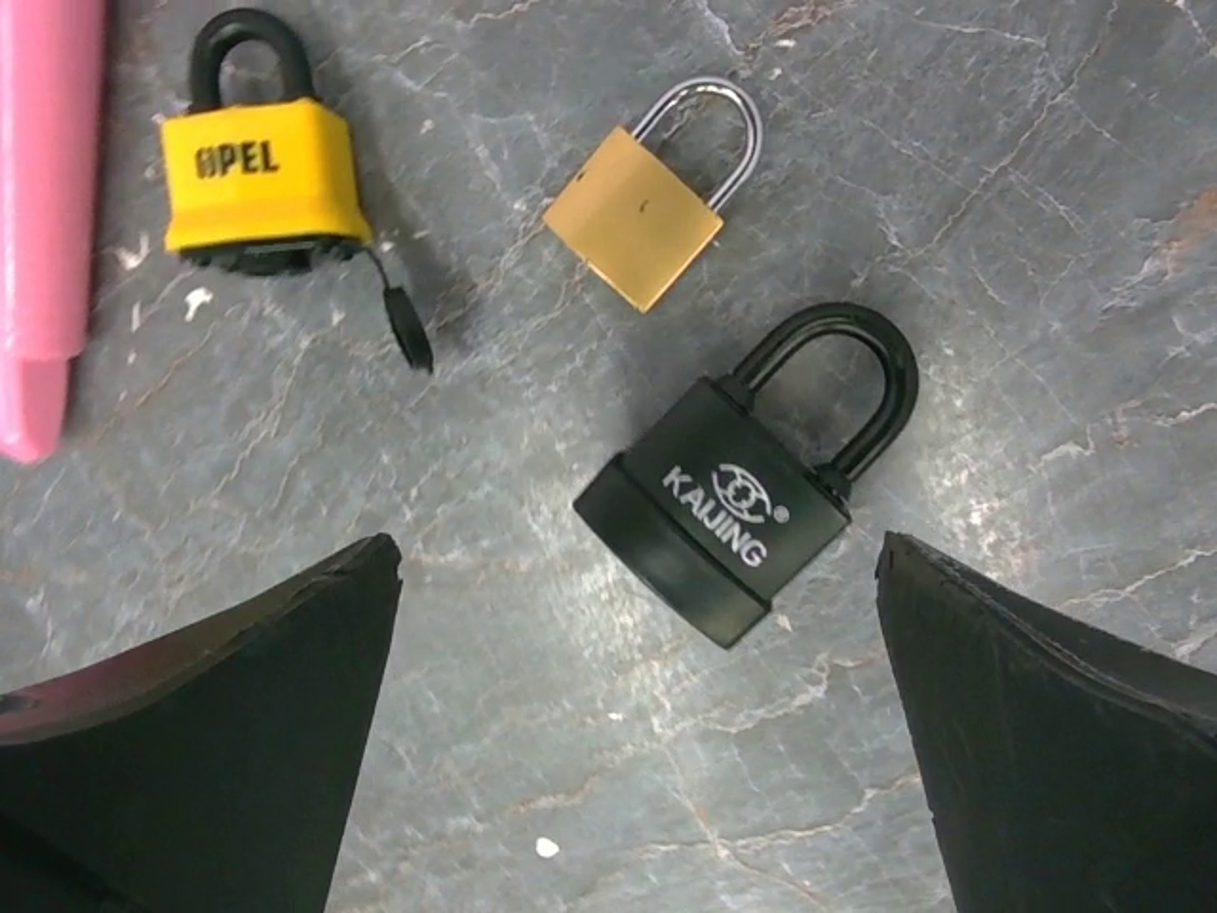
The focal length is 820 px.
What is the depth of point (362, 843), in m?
0.278
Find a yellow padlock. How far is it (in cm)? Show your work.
Position in the image: (632, 219)
Opposite edges: (592, 267), (742, 91)
Size in the image = sqrt((742 - 592)**2 + (267 - 91)**2) = 231 px
True size ~ 5.8 cm
Depth = focal length * true size / size in the image = 820 * 5.8 / 231 = 20.6 cm
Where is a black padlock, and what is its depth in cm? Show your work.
Position in the image: (704, 505)
Opposite edges: (645, 580), (897, 329)
Size in the image = sqrt((897 - 645)**2 + (580 - 329)**2) = 356 px
True size ~ 8.9 cm
Depth = focal length * true size / size in the image = 820 * 8.9 / 356 = 20.5 cm
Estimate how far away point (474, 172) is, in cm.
22.3
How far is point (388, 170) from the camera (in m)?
0.227
